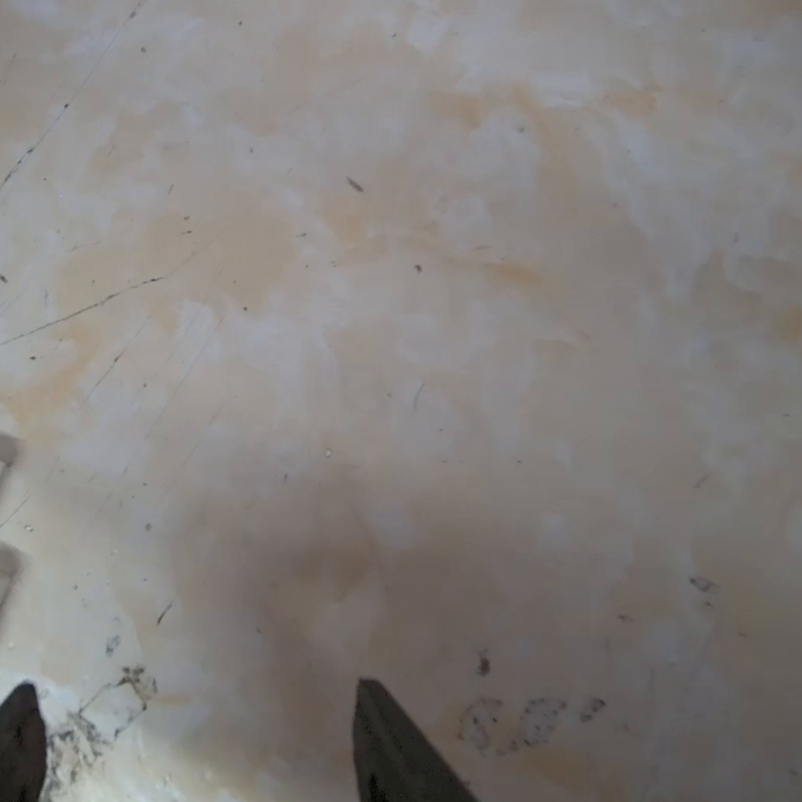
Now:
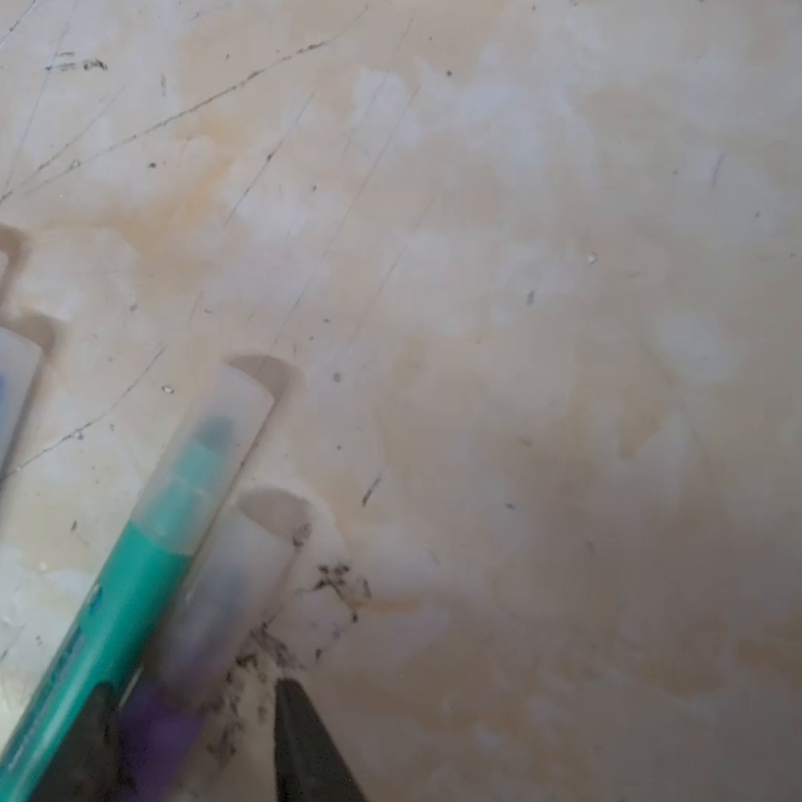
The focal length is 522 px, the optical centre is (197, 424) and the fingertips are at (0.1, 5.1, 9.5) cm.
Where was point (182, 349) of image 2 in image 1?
[41, 498]
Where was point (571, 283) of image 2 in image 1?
[313, 469]
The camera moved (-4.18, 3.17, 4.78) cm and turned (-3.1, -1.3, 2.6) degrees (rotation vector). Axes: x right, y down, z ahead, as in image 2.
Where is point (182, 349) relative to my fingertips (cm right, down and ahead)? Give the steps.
In image 1: (41, 498)
Lens distortion: small, but non-square pixels can throw off triangulation
Depth by eye ~ 12.1 cm
Right of the camera = (x - centre x) * depth / focal length = (182 - 197) * 12.1 / 522 = -0.3 cm
Down from the camera = (y - centre y) * depth / focal length = (349 - 424) * 12.1 / 522 = -1.7 cm
Offset = (right, down, depth) - fingertips = (-0.3, -1.7, 12.1) - (0.1, 5.1, 9.5) = (-0.4, -6.8, 2.6) cm
Is that point where the fingertips would close? no
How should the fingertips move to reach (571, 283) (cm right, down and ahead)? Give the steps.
In image 1: (313, 469)
Lens distortion: small
Corrected for the turn = (313, 469) rotated by (3.1, 1.3, -2.6) degrees = (326, 435)
Parallax in x = 326 - 571 = -245 px
Pixels from centre = 326 - 197 = 129 px
Depth = (focal length * move right - pixels from centre * move ahead) / parallax = (522 * (-4.18) - 129 * 4.78) / (-245) = (-2181.96 - 616.62) / (-245) = -2798.58 / (-245) = 11.4 cm
Right of the camera ~ 8.2 cm
Down from the camera ~ -2.9 cm
Offset = (right, down, depth) - fingertips = (8.2, -2.9, 11.4) - (0.1, 5.1, 9.5) = (8.1, -8.0, 1.9) cm
Is that point where the fingertips would close? no
